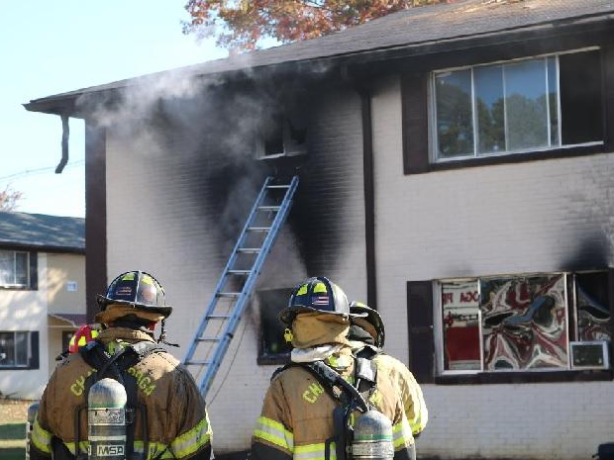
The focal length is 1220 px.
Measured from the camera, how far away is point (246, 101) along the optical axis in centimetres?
1728

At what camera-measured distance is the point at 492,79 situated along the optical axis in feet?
50.5

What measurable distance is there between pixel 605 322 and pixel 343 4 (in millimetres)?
18471

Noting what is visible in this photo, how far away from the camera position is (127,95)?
17.8 meters

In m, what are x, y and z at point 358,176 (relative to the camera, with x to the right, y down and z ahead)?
(0.67, -0.71, 16.16)

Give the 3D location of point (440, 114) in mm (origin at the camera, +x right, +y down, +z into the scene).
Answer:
(1717, -1494, 15751)

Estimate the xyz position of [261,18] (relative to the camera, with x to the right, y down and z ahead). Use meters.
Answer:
(-1.20, -5.65, 32.55)

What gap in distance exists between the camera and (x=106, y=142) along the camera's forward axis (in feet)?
60.8

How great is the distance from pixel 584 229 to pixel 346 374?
9.62 m

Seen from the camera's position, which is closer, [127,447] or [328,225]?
[127,447]

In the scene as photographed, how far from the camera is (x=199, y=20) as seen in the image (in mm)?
33448

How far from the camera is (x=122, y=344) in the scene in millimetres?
6132

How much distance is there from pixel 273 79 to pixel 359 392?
11.6m

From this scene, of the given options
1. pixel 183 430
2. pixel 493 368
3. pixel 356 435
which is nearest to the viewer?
pixel 356 435

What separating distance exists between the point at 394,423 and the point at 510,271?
959 cm

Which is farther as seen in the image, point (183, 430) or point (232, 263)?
point (232, 263)

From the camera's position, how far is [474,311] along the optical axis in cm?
1532

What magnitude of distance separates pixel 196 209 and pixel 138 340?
1144 centimetres

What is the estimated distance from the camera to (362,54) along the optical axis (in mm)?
15674

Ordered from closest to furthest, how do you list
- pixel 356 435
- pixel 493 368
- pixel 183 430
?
pixel 356 435 → pixel 183 430 → pixel 493 368

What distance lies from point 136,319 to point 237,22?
27.1 metres

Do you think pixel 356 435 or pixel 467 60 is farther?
pixel 467 60

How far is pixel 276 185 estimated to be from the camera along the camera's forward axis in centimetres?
1692
